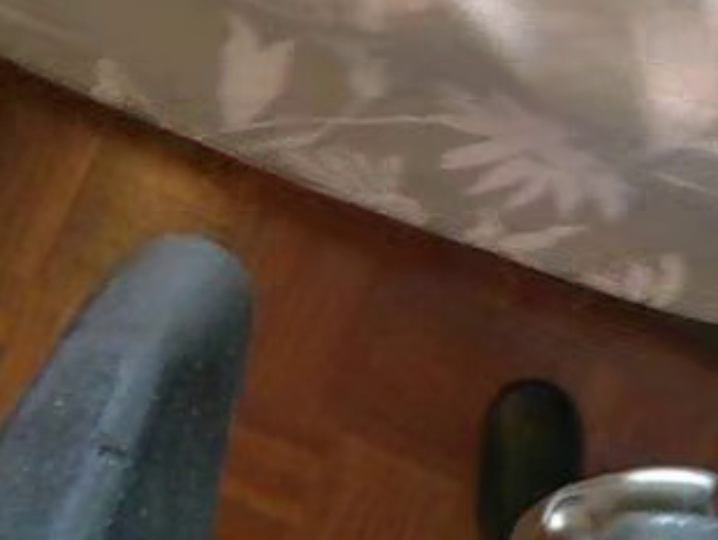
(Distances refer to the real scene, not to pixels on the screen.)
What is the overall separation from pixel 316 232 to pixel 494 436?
20.7 centimetres

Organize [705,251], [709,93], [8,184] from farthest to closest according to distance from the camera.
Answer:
1. [8,184]
2. [705,251]
3. [709,93]

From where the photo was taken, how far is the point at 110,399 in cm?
6.8

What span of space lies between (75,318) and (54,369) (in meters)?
0.011

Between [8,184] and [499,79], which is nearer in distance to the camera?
[499,79]

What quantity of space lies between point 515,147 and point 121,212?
492mm

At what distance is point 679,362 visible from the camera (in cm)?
67.3

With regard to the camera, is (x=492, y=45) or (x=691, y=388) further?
(x=691, y=388)

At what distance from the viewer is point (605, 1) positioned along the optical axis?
0.275 metres

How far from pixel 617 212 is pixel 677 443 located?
38.8 cm

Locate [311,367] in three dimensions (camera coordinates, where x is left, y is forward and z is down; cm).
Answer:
(3.6, 72.0, 7.5)

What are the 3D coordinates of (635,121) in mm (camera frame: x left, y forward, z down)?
(-88, 289, -47)

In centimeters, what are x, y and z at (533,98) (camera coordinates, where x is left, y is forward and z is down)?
(-5.7, 29.9, -5.6)

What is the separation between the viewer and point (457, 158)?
35.0 centimetres

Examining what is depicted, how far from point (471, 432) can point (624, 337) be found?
5.31 inches

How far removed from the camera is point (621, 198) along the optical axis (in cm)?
32.4

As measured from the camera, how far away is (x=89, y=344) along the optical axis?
0.248 ft

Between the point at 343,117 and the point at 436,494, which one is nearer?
the point at 343,117

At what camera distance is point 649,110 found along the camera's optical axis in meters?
0.285

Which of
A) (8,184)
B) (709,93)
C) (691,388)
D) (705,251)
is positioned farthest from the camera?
(8,184)

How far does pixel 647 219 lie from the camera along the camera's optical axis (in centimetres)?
33.0

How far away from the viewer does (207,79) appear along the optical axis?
1.189ft

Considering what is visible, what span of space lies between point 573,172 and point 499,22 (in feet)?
0.212
